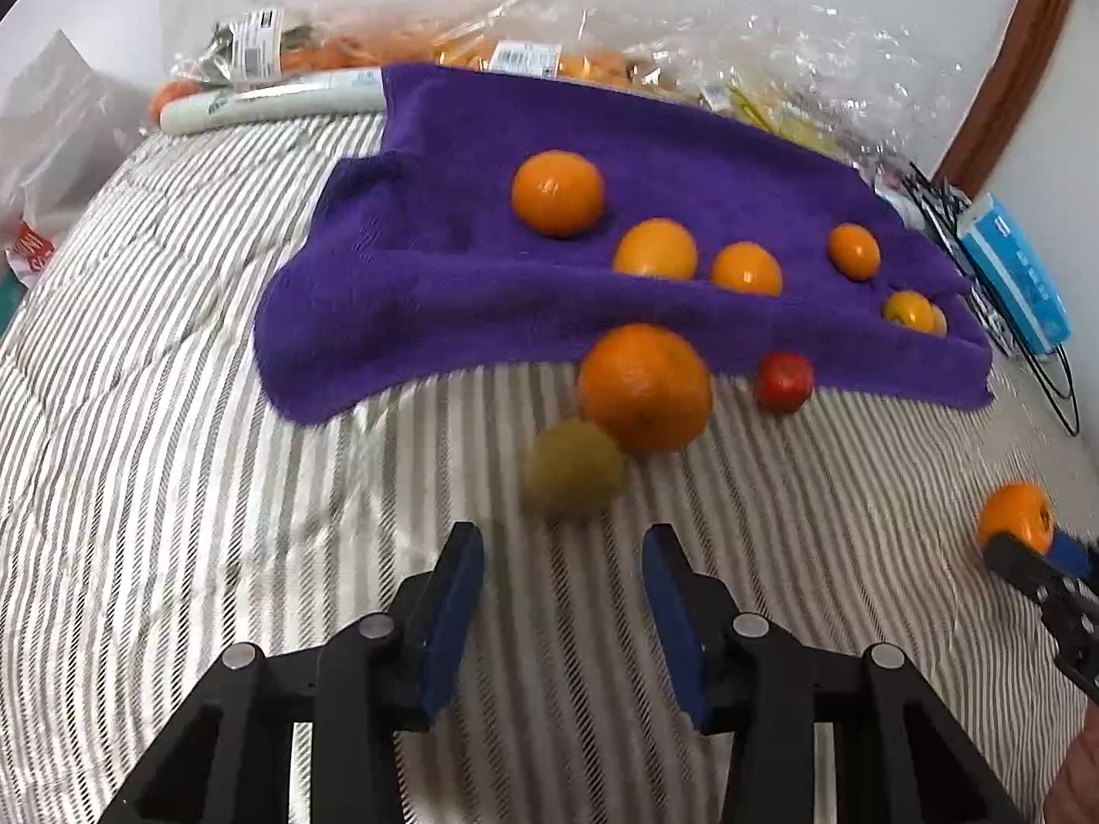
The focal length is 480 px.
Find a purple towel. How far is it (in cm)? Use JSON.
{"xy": [417, 275], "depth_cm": 12.7}
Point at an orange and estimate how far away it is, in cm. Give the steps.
Position in the image: (645, 386)
Opposite edges: (594, 346), (700, 433)
Size in pixels = sqrt((700 - 594)^2 + (433 - 346)^2) = 137 px
Physical size: about 4.1 cm
Distance from the camera = focal length * physical size / size in pixels = 480 * 4.1 / 137 = 14.4 cm
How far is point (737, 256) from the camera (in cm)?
18.0
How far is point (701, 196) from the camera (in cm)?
25.6
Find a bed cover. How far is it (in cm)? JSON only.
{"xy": [168, 501], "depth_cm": 11.0}
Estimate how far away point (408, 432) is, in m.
0.142
